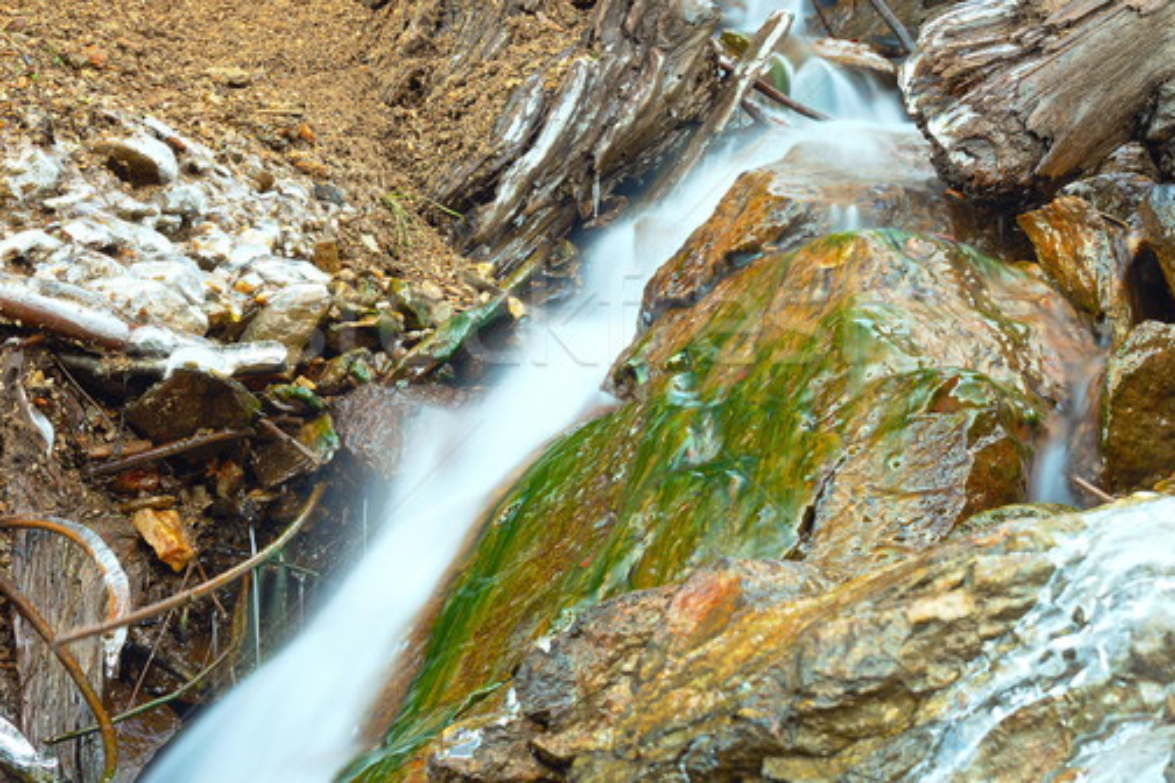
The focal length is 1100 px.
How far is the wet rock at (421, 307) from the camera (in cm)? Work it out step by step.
Opposite edges: (389, 289), (454, 312)
Physical size ≈ 27.3 cm
Size in the image = √((454 − 389)² + (312 − 289)²) = 69 px
Depth = focal length × physical size / size in the image = 1100 × 27.3 / 69 = 435.2 cm
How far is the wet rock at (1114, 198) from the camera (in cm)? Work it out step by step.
Opposite edges: (1065, 187), (1139, 219)
Physical size ≈ 28.8 cm
Size in the image = √((1139 − 1065)² + (219 − 187)²) = 81 px
Depth = focal length × physical size / size in the image = 1100 × 28.8 / 81 = 391.1 cm
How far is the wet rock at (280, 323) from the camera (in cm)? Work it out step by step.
Opposite edges: (329, 290), (287, 359)
Physical size ≈ 28.9 cm
Size in the image = √((329 − 287)² + (359 − 290)²) = 81 px
Depth = focal length × physical size / size in the image = 1100 × 28.9 / 81 = 392.5 cm
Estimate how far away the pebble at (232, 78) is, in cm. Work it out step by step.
Opposite edges: (204, 71), (256, 77)
Physical size ≈ 24.0 cm
Size in the image = √((256 − 204)² + (77 − 71)²) = 52 px
Depth = focal length × physical size / size in the image = 1100 × 24.0 / 52 = 507.7 cm
